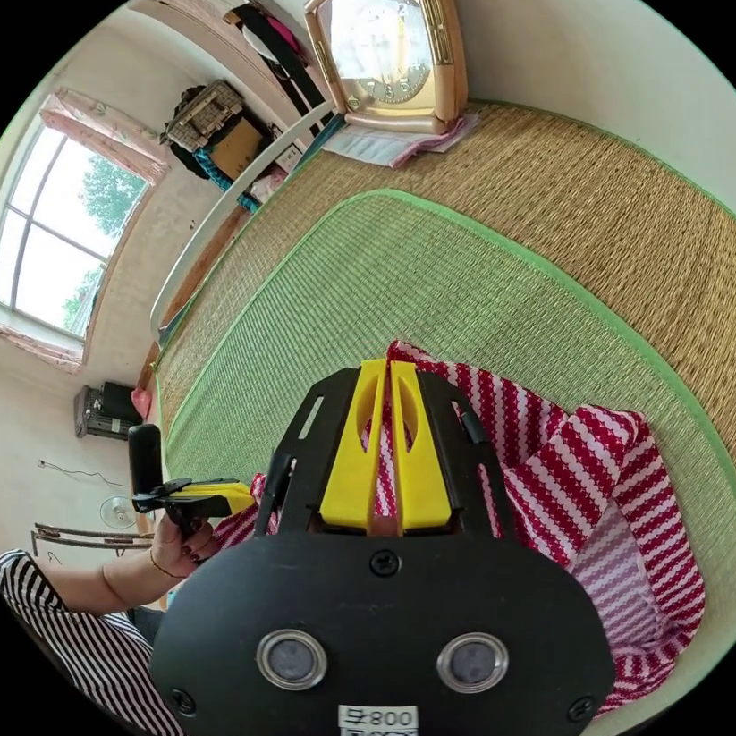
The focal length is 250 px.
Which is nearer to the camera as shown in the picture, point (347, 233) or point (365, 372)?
point (365, 372)

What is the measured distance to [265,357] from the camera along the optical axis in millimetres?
294

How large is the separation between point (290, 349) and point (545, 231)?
273mm

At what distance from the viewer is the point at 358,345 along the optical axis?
8.86 inches

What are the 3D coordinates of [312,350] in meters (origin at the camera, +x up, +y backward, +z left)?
(0.018, -0.255, 0.057)

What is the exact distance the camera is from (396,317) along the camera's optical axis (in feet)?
0.693

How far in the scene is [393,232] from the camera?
239mm

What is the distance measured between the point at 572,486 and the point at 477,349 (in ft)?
0.356

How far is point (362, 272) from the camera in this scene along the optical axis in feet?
0.810

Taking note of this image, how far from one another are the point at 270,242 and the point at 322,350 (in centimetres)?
25.6

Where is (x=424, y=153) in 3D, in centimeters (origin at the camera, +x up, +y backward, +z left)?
(27.6, -25.2, -6.9)

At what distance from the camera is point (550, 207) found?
157 millimetres

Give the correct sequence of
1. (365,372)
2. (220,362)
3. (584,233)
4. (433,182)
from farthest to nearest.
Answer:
(220,362) → (433,182) → (584,233) → (365,372)

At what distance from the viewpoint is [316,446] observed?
3.02 inches

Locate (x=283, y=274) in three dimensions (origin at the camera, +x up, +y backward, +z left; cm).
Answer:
(12.8, -32.3, 11.7)

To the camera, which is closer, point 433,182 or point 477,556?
point 477,556

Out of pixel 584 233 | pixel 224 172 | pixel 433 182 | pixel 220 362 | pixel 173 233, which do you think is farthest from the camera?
pixel 173 233

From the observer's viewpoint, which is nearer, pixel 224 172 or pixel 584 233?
pixel 584 233

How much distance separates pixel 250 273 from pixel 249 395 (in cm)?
21.4

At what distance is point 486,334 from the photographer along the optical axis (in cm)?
16.6

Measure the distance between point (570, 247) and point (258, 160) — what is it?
22.35 inches

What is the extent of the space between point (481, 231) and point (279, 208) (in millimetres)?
381

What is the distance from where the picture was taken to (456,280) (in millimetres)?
190
